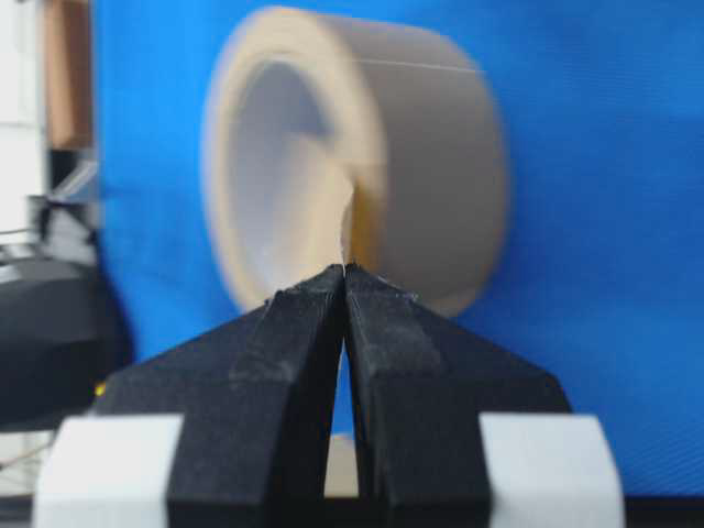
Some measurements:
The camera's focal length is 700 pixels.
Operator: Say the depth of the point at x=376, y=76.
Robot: About 18 cm.
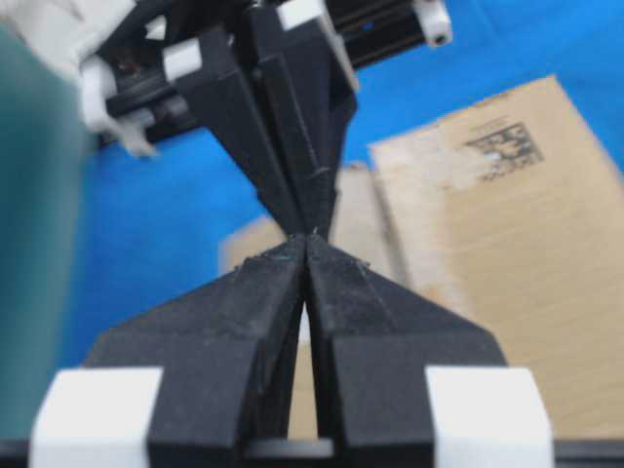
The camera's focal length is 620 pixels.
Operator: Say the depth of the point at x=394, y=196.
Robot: About 32 cm.
